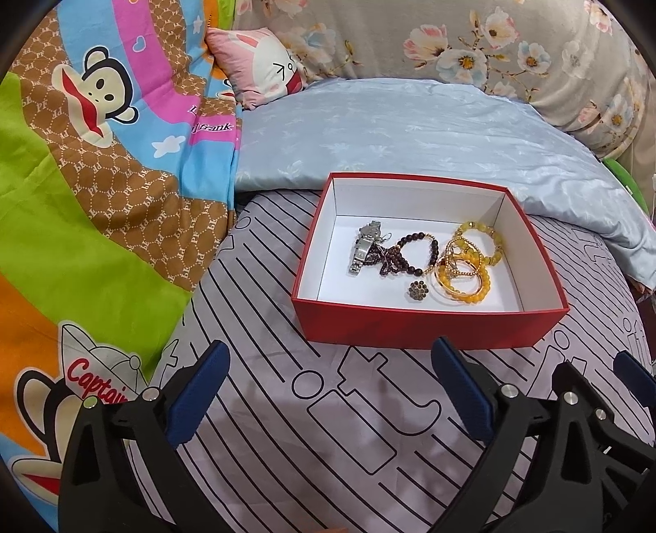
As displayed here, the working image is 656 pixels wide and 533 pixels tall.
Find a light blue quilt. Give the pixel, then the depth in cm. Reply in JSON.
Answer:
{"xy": [410, 123], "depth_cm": 47.1}

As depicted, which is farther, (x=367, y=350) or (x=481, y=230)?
(x=481, y=230)

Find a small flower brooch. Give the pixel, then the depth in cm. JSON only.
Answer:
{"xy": [417, 290], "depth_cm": 22.9}

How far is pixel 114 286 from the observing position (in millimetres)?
201

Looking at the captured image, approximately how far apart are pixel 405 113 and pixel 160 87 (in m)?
0.577

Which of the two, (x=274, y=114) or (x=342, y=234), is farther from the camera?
(x=274, y=114)

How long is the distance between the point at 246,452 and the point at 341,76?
1162 millimetres

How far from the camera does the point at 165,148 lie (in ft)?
1.063

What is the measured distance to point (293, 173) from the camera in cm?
34.6

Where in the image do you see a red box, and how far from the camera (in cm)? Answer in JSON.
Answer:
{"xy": [427, 328], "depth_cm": 16.8}

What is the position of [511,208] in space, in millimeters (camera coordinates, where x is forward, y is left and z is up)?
(238, -220, 69)

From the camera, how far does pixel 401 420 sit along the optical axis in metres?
0.163

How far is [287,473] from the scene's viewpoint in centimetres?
14.0

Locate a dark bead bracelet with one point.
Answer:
(414, 238)

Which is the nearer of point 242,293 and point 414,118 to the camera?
point 242,293

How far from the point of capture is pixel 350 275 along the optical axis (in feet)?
0.857

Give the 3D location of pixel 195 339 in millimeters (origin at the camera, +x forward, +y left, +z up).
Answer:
(218, 131, -73)

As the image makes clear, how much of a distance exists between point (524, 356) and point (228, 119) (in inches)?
24.82

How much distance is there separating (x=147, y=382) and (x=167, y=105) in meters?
0.509

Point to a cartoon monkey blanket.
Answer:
(103,164)

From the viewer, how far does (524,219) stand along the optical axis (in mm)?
213

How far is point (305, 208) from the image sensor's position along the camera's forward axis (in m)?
0.342

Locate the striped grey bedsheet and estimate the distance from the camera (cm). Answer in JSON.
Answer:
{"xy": [328, 431], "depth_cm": 16.3}
